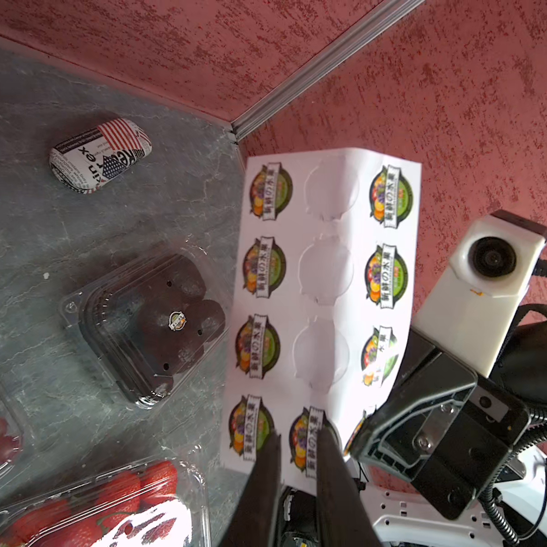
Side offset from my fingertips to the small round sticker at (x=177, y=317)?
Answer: left by 15.1cm
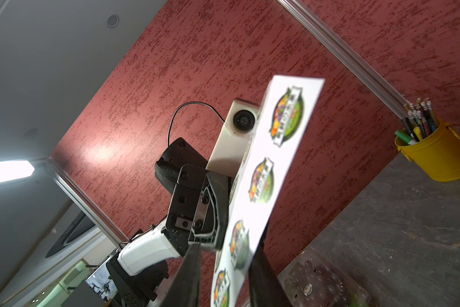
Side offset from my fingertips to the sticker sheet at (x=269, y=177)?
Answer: right by 1.8cm
